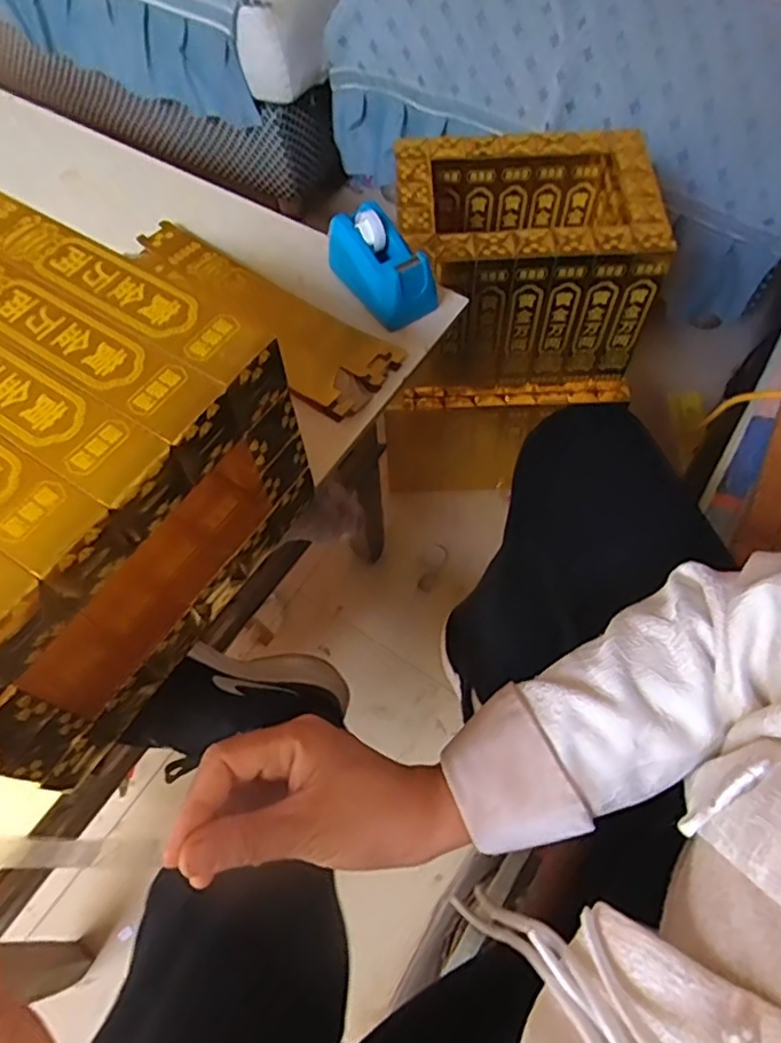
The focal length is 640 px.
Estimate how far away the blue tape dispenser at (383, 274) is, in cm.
57.3
